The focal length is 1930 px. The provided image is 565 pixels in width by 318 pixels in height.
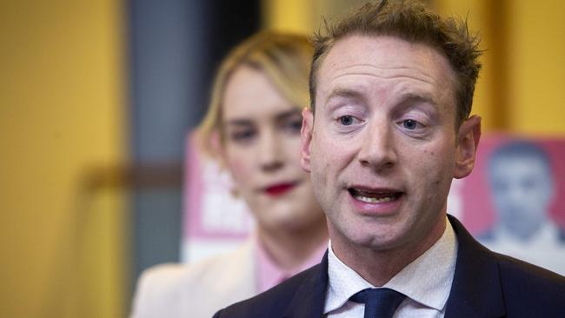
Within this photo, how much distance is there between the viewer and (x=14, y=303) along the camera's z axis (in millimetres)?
7986

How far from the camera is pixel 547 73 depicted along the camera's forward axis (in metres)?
6.73

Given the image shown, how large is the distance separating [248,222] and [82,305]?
2.29m

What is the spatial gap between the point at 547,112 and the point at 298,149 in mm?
2330

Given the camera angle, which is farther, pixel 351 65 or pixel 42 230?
pixel 42 230

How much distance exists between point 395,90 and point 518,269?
36cm

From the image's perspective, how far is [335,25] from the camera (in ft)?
10.4

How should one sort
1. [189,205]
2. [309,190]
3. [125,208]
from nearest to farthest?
[309,190]
[189,205]
[125,208]

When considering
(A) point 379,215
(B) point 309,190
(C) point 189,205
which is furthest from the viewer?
(C) point 189,205

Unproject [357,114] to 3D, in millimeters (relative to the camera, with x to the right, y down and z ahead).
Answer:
(117, -70, 2997)

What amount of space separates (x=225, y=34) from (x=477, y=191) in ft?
8.27

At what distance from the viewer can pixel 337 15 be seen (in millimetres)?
3313

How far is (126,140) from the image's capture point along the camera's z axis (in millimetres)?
8104

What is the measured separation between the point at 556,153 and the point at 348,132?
7.53ft

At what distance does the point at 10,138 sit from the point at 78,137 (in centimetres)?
30

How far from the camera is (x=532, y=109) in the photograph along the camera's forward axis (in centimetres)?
696

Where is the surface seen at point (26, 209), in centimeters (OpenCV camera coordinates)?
(-110, 22, 826)

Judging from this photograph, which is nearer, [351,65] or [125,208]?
[351,65]

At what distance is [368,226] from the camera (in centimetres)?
292

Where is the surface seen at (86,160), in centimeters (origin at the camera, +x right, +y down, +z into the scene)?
(-84, 1, 831)

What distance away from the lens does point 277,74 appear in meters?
4.82

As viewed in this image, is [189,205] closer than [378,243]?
No

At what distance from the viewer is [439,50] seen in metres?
3.03
